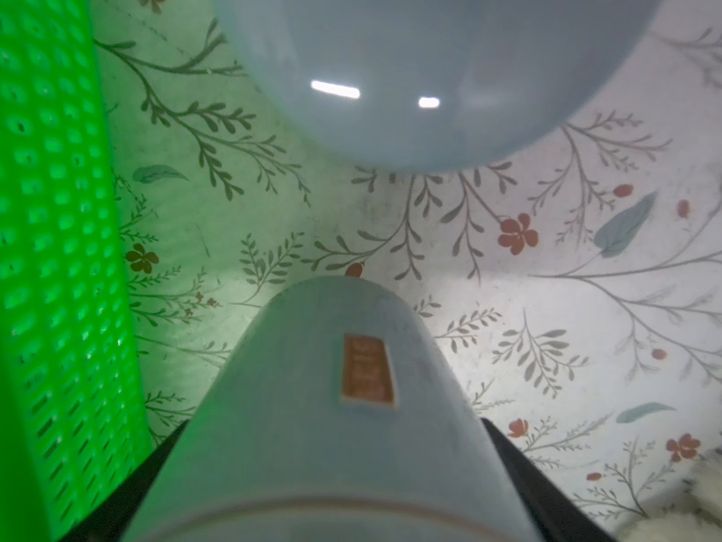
real distance the spot at pixel (629, 502) to the spot at pixel (578, 420) (m): 0.070
viewer distance to the spot at pixel (581, 385) (m): 0.180
the spot at pixel (619, 31) distance from the spot at pixel (603, 382) (m): 0.159
range to the spot at pixel (603, 382) (m): 0.181
camera depth of the spot at pixel (585, 344) (m): 0.173
